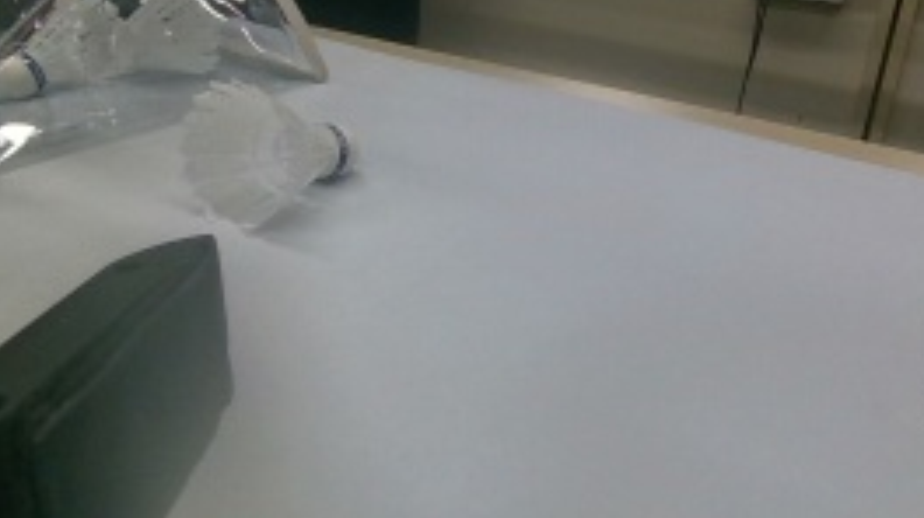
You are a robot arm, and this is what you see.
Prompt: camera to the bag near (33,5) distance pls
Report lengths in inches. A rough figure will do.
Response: ~14 inches

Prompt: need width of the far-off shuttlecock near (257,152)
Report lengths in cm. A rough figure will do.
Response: ~6 centimeters

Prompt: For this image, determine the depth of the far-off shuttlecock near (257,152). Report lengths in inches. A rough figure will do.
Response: ~12 inches

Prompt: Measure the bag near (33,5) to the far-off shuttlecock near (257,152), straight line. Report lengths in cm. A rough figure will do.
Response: ~15 centimeters

